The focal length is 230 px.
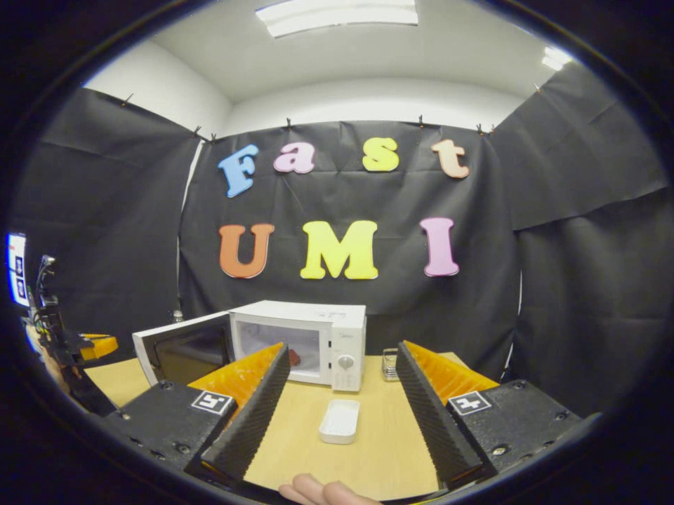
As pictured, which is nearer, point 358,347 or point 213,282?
point 358,347

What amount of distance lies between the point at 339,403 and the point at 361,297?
618 millimetres

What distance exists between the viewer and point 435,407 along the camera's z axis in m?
0.067

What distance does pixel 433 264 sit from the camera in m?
0.970

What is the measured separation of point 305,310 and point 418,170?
0.950 meters

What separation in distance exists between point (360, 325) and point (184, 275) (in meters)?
1.015

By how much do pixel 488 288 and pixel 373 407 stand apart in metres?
0.832

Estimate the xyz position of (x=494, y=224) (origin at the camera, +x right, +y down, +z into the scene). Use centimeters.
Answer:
(80.6, -17.1, 94.3)

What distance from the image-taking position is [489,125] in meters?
0.988

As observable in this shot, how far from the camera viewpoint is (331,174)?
3.699 feet

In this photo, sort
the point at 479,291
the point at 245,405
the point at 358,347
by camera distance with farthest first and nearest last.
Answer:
1. the point at 479,291
2. the point at 358,347
3. the point at 245,405

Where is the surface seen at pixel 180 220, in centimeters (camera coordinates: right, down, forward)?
(-88.9, -21.3, 105.1)

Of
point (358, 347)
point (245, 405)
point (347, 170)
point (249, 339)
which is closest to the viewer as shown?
point (245, 405)

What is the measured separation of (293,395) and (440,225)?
99.2 centimetres

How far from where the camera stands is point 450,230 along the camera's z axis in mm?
979

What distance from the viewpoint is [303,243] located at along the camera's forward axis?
3.591 feet

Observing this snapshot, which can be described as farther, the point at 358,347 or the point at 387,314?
the point at 387,314

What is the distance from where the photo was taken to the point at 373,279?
1014 millimetres

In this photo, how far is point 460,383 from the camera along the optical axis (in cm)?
8.2

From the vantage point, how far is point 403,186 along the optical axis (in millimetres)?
1072

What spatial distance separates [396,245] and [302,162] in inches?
28.41

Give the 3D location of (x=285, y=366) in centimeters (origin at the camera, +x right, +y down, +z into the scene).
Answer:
(-3.5, 8.8, 13.2)

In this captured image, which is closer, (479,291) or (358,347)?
(358,347)
